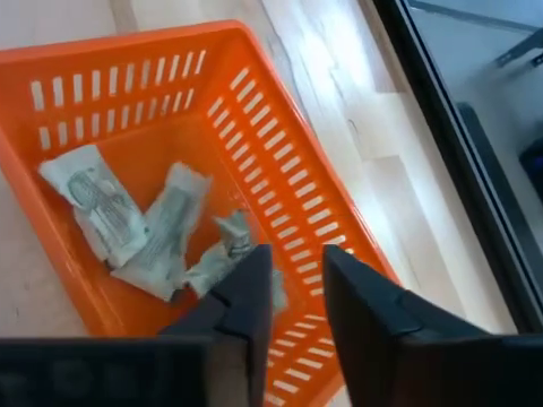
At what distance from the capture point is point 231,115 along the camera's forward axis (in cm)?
18.9

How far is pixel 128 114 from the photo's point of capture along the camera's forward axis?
16.8cm

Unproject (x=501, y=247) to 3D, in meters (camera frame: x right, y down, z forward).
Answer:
(0.182, 0.034, 0.290)

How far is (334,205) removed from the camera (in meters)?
0.169

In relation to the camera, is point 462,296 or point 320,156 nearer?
point 320,156

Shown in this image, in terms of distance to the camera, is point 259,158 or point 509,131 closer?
point 259,158

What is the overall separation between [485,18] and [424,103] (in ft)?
9.995

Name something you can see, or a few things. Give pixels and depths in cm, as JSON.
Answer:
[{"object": "red bin", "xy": [284, 182], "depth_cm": 18.3}]

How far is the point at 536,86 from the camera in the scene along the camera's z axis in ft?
8.754

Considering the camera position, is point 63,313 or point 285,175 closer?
point 63,313

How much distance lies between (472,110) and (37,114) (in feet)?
7.888

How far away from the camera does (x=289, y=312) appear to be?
190mm

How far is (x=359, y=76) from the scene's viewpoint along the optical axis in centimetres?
29.2

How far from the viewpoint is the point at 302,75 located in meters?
0.261

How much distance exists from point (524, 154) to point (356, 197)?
8.071ft

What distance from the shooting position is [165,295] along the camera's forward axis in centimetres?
16.0

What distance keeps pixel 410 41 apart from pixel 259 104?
0.711ft

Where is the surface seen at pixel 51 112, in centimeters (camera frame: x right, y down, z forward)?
(-8.4, -3.5, 13.9)
